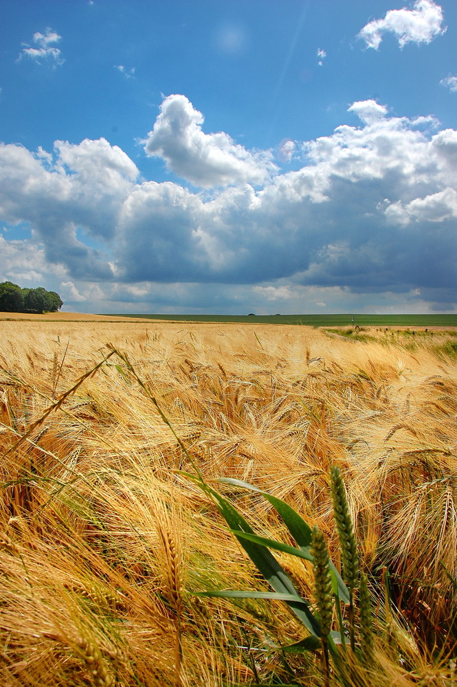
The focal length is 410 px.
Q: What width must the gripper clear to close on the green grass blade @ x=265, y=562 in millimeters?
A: 19 mm
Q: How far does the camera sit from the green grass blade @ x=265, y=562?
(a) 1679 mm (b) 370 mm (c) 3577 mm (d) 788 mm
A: b
